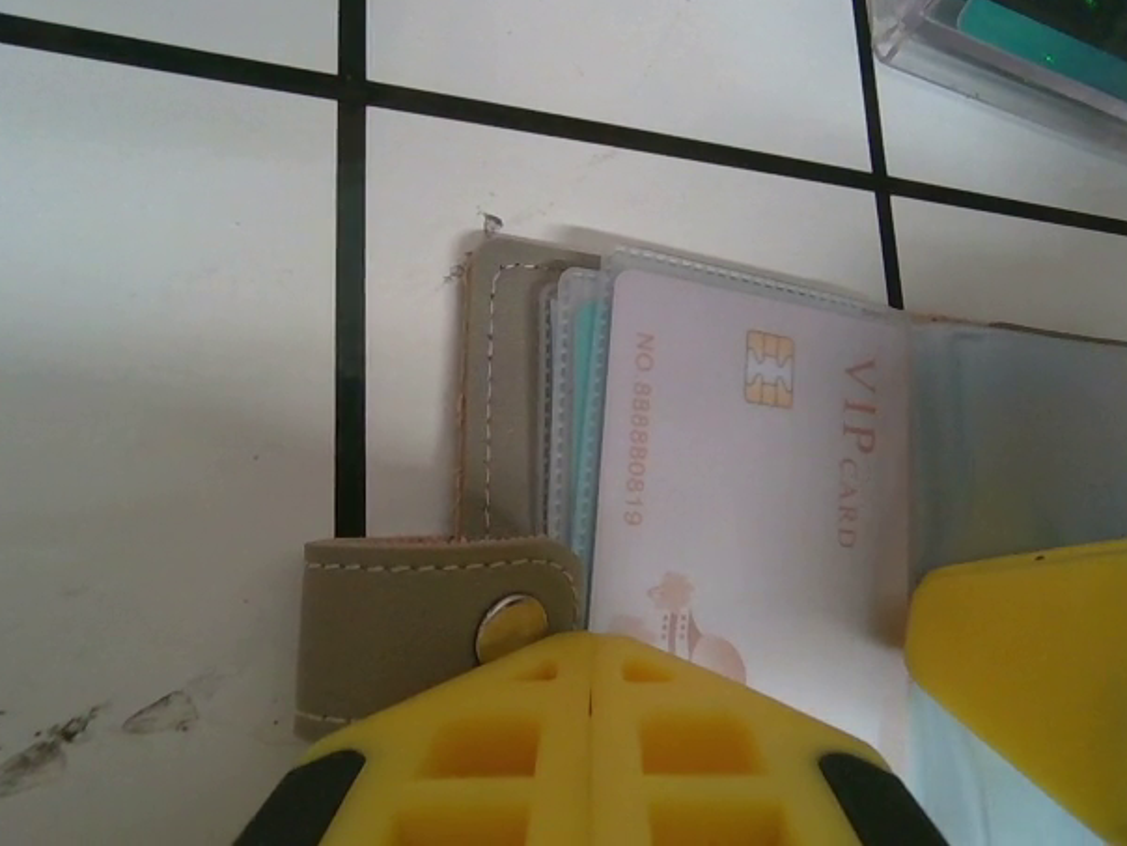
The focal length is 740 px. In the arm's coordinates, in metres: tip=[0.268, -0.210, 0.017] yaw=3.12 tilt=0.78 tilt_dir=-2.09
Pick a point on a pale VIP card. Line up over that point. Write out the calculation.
Pale VIP card: at (734, 492)
Going straight down, the gripper lands at: (561, 661)
Error right in the picture ≈ 0.022 m
Error up in the picture ≈ 0.023 m
Picture right, in the arm's axes = (cos(yaw), sin(yaw)) = (cos(3.12), sin(3.12)) = (-1.000, 0.022)
Picture up, in the arm's axes = (-sin(yaw), cos(yaw)) = (-0.022, -1.000)
Move = error right × picture right + error up × picture up = 0.022 × (-1.000, 0.022) + 0.023 × (-0.022, -1.000) = (-0.023, -0.023) m
New position = tip + move = (0.268, -0.210) + (-0.023, -0.023) = (0.245, -0.233) m
Length of the move = √((-0.023)² + (-0.023)²) = 0.033 m
Lined up before moving (within 0.02 m)? 0.033 ≥ 0.02, so no
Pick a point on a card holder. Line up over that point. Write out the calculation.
Card holder: at (521, 380)
Going straight down, the gripper lands at: (561, 661)
Error right in the picture ≈ -0.008 m
Error up in the picture ≈ 0.039 m
Picture right, in the arm's axes = (cos(yaw), sin(yaw)) = (cos(3.12), sin(3.12)) = (-1.000, 0.022)
Picture up, in the arm's axes = (-sin(yaw), cos(yaw)) = (-0.022, -1.000)
Move = error right × picture right + error up × picture up = -0.008 × (-1.000, 0.022) + 0.039 × (-0.022, -1.000) = (0.007, -0.039) m
New position = tip + move = (0.268, -0.210) + (0.007, -0.039) = (0.275, -0.249) m
Length of the move = √(0.007² + (-0.039)²) = 0.040 m
Lined up before moving (within 0.02 m)? 0.040 ≥ 0.02, so no
